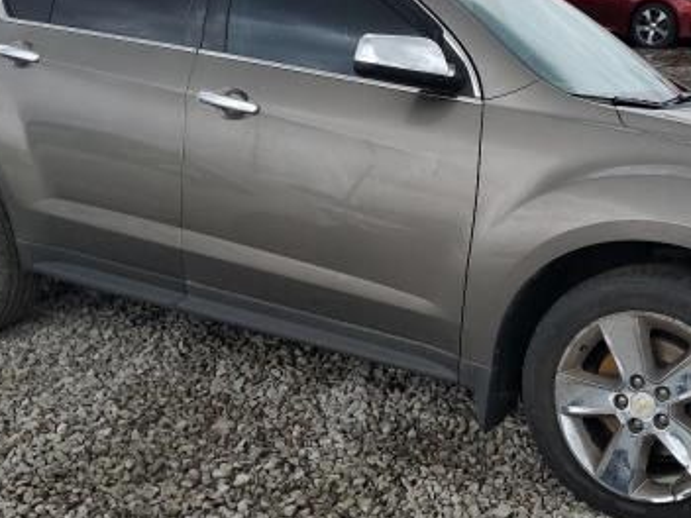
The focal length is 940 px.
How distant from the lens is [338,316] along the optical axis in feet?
10.1

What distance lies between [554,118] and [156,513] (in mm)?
1661

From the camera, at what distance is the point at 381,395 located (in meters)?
3.57

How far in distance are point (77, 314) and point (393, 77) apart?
2.19 meters

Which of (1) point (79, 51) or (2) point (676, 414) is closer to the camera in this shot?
(2) point (676, 414)

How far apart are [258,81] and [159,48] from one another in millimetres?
449

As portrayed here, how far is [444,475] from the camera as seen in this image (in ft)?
10.00

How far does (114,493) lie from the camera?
2.99 m

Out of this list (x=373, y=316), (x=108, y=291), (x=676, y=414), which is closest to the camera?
(x=676, y=414)

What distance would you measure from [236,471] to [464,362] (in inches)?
32.6

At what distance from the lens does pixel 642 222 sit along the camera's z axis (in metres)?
2.51

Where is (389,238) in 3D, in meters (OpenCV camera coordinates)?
(0.14, -0.06, 2.90)

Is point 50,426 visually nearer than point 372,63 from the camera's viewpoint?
No

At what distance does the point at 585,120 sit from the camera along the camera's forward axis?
2707 mm

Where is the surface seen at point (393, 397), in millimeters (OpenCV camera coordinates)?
(184, 521, 3556)

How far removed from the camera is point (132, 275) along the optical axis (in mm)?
3545

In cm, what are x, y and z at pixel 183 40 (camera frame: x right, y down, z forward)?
(-56, -76, 333)

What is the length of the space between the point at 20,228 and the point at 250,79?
121 centimetres

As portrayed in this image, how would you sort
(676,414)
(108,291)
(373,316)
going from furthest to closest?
(108,291)
(373,316)
(676,414)

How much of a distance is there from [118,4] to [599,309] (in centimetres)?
208

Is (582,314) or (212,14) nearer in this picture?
(582,314)

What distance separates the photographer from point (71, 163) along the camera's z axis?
3.53 metres

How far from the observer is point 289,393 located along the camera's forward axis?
360 cm
